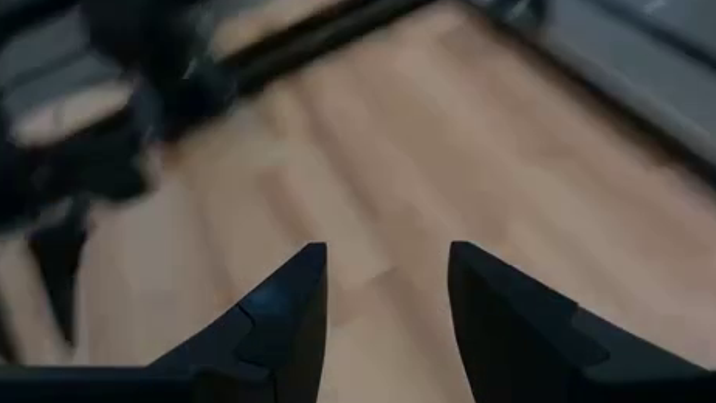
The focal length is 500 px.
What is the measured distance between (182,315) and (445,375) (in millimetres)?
236

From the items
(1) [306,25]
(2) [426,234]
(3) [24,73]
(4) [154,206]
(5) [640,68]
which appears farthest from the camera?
(3) [24,73]

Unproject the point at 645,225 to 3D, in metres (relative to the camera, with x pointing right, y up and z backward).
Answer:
(0.235, -0.019, -0.422)

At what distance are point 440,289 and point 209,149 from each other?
31.5 centimetres

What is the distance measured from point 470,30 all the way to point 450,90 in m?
0.107

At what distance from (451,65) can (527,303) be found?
53.8 centimetres

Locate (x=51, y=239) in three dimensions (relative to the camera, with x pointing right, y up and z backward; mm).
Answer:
(-180, -22, -290)

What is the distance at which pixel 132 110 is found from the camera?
62.0cm

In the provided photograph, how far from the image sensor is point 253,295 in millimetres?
80

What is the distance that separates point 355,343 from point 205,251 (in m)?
0.180

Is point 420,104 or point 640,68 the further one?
point 640,68

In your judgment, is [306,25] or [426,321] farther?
[306,25]

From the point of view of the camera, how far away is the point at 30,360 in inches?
18.00

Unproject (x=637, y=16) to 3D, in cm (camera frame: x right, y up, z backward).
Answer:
(100.7, 66.8, -181.5)

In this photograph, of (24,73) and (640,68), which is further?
(24,73)

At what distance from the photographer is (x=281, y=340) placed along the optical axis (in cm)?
6.5

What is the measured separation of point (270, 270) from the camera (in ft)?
1.529

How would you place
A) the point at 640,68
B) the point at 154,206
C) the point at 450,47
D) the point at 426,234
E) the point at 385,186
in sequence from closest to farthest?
the point at 426,234, the point at 385,186, the point at 154,206, the point at 450,47, the point at 640,68

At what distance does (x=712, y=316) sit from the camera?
0.371m

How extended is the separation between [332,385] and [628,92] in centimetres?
38.3

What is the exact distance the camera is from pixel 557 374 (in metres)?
0.065

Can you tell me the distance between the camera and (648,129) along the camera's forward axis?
465 mm

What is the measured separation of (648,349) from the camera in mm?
65
